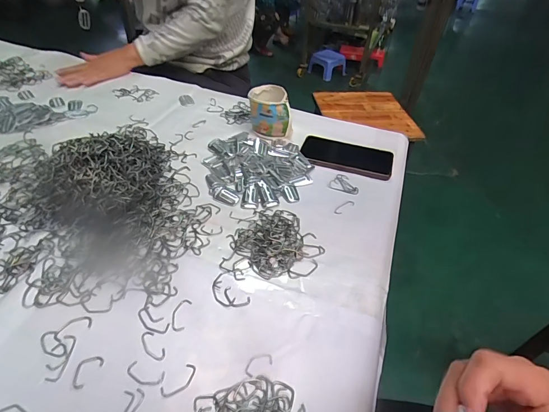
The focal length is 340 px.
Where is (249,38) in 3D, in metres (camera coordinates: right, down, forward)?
(-0.077, -0.505, 1.022)

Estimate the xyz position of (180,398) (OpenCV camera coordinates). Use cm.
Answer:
(-9.2, 18.8, 33.3)

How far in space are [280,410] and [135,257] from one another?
26.0 centimetres

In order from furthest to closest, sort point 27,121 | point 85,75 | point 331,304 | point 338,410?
point 85,75 > point 27,121 > point 331,304 > point 338,410

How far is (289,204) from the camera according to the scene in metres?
0.534

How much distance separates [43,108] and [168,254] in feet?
1.550

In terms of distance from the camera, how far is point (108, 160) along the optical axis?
48.0cm

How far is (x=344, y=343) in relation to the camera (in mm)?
374

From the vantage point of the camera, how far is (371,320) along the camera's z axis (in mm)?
400

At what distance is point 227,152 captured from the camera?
0.620 meters

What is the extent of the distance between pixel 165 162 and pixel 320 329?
387mm

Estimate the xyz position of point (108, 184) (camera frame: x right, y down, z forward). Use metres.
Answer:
(-0.227, -0.029, 0.464)

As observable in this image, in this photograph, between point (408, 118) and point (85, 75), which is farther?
point (408, 118)

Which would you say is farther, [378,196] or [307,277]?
[378,196]

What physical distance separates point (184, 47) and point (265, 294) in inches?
27.72

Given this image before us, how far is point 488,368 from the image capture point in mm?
217

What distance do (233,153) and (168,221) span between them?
0.188m

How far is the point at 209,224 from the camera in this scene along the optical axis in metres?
0.501

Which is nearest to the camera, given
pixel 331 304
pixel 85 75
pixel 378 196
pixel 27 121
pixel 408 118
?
pixel 331 304

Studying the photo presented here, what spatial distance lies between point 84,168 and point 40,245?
0.117m

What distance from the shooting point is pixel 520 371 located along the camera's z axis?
217mm

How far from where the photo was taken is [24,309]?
0.387 metres

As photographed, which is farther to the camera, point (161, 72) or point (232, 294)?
point (161, 72)
